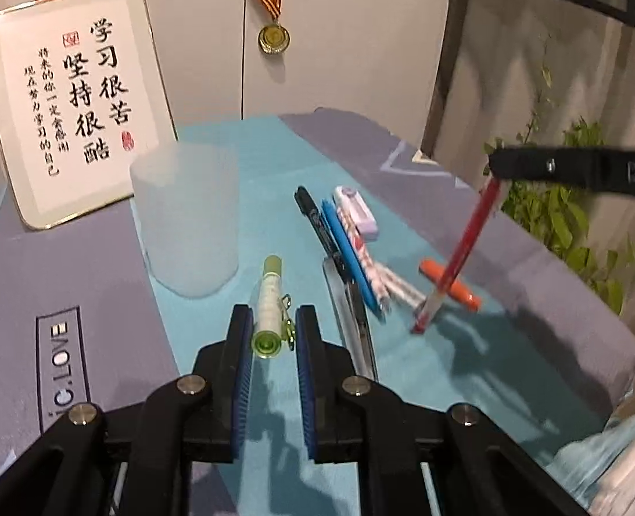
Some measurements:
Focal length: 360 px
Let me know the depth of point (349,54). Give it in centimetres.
71.0cm.
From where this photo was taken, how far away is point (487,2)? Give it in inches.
26.7in.
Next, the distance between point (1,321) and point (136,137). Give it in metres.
0.234m.
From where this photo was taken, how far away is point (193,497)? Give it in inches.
5.9in.
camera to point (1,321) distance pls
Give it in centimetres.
19.6cm.
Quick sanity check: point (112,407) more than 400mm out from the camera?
Nope.
